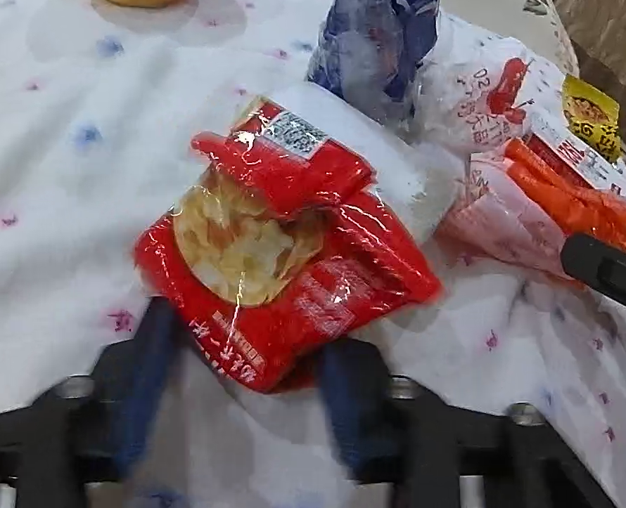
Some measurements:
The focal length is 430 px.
Depth ordering question: the crinkled red plastic snack wrapper at (285, 269) in front of the crumpled blue plastic wrapper at (380, 16) relative to the camera? True or false?
true
Find the difference in distance from the camera, the spot at pixel (153, 140) versus the spot at pixel (346, 483). A rough figure will do.
about 5 cm
What depth would a depth sensor at the camera report for the spot at pixel (266, 490)? A rough figure will do.
about 10 cm
Between the crinkled red plastic snack wrapper at (285, 269) and the crumpled blue plastic wrapper at (380, 16), what's the distance? A rough figure will do.
about 9 cm
From the camera, how far is the spot at pixel (460, 246)? A rough figure will do.
about 18 cm
What is the true 3D distance from the spot at pixel (604, 105) to the spot at pixel (533, 298)? A rough figure will do.
about 16 cm
